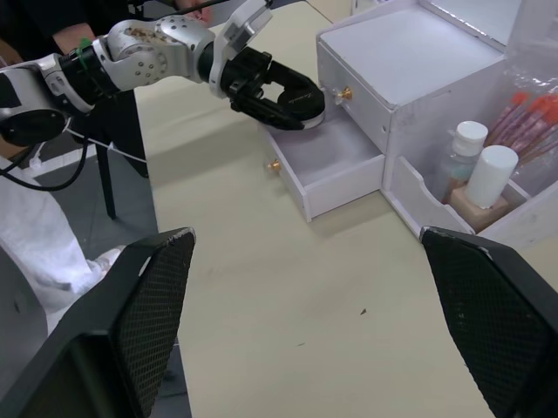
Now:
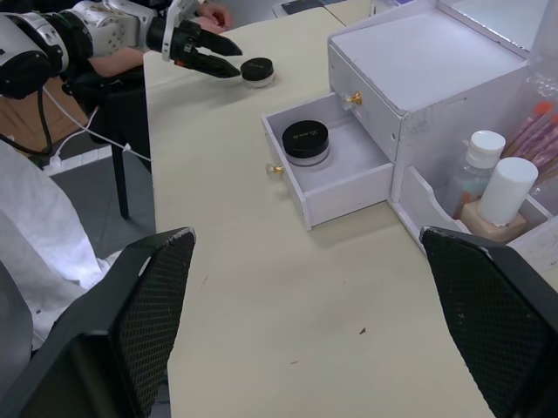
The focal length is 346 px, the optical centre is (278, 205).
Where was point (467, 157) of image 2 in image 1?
[454, 146]
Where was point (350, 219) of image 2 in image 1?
[345, 209]
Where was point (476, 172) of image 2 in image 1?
[462, 160]
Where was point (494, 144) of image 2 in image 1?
[478, 133]
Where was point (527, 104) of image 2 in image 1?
[505, 95]
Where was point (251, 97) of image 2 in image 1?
hidden
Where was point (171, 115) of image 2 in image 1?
[162, 114]
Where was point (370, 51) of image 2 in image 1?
[358, 48]
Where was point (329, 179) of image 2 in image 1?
[323, 172]
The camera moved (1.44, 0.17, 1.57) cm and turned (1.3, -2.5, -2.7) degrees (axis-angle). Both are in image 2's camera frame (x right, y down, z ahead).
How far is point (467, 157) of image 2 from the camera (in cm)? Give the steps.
Same point in image 1: (454, 146)
Lens distortion: small
Without the rotation = (454, 146) rotated by (-1.3, 2.5, 2.7) degrees = (475, 162)
Parallax in x = 475 - 467 = 8 px, too small to triangulate
Depth by eye ≈ 25.2 cm
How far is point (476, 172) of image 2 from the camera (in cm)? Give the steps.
Same point in image 1: (462, 160)
Lens distortion: small
Without the rotation = (462, 160) rotated by (-1.3, 2.5, 2.7) degrees = (483, 176)
Parallax in x = 483 - 476 = 7 px, too small to triangulate
Depth by eye ≈ 24.9 cm
